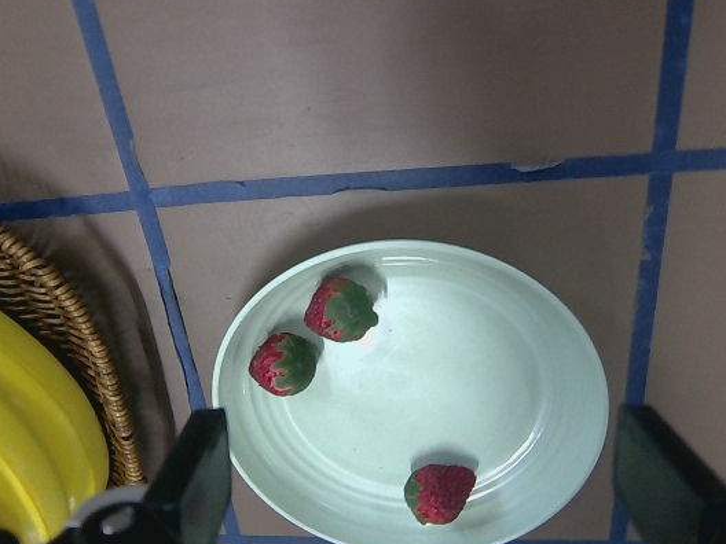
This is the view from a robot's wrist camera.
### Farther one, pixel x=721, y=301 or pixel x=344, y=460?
pixel x=344, y=460

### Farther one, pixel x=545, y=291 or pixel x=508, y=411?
pixel x=508, y=411

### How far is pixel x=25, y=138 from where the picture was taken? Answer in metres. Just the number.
0.302

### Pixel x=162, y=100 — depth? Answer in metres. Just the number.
0.286

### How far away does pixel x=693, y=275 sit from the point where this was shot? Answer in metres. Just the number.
0.295

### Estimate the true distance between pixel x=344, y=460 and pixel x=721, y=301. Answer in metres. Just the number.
0.212

